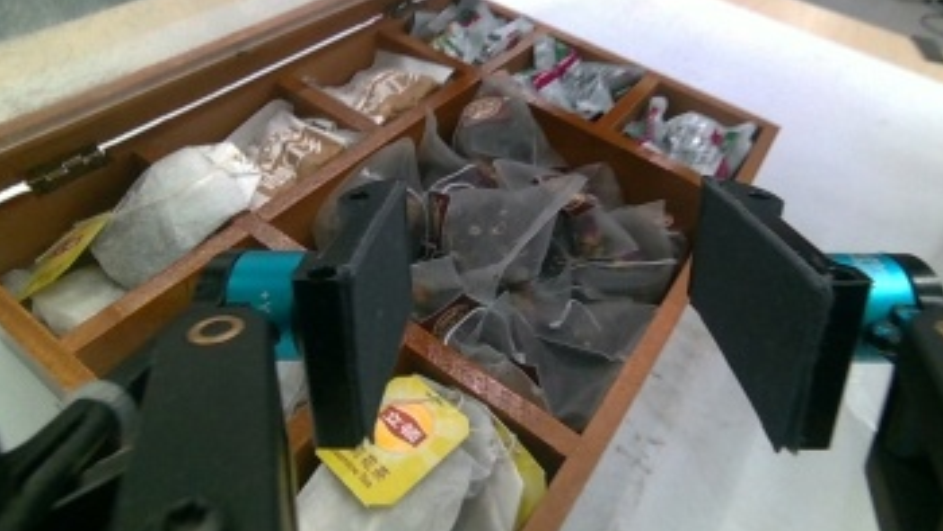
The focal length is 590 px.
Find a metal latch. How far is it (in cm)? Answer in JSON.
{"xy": [49, 176], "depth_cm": 19.2}
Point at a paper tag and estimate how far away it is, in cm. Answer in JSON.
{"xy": [381, 467], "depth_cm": 13.9}
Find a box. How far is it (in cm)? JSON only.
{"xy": [130, 82], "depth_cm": 19.4}
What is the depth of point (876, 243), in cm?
30.0
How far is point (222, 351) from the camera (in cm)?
6.9
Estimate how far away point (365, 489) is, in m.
0.134
